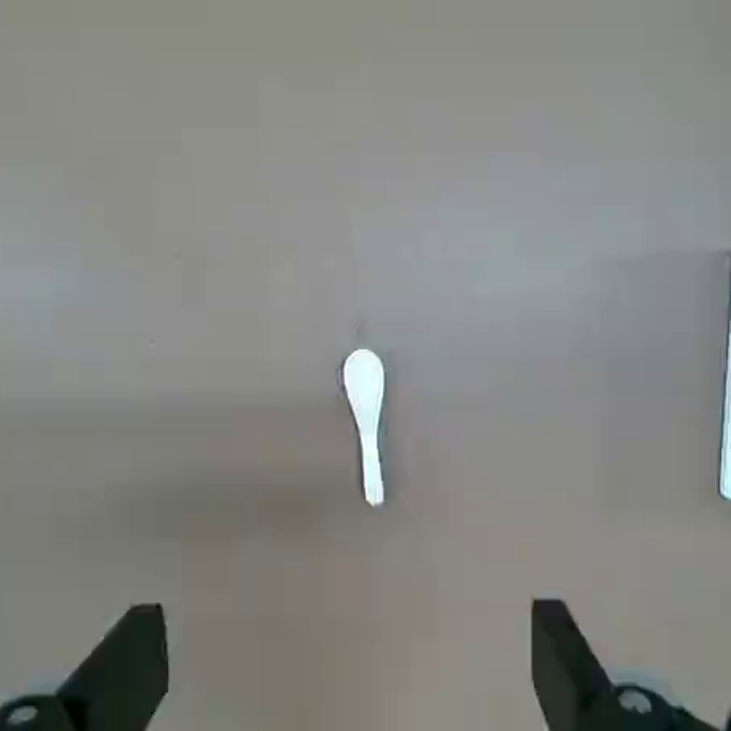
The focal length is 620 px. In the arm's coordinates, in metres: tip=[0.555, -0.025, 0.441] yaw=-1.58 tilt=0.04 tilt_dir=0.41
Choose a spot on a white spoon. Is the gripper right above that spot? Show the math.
White spoon: at (363, 367)
Where the gripper would land: (387, 407)
Offset right in the picture ≈ -0.021 m
Offset up in the picture ≈ 0.038 m
Picture right, in the arm's axes = (cos(yaw), sin(yaw)) = (cos(-1.58), sin(-1.58)) = (-0.009, -1.000)
Picture up, in the arm's axes = (-sin(yaw), cos(yaw)) = (1.000, -0.009)
Move = offset right × picture right + offset up × picture up = -0.021 × (-0.009, -1.000) + 0.038 × (1.000, -0.009) = (0.038, 0.021) m
Target = tip + move = (0.555, -0.025) + (0.038, 0.021) = (0.593, -0.004) m
Length of the move = √(0.038² + 0.021²) = 0.043 m
Lined up (within 0.02 m)? 0.043 ≥ 0.02, so no
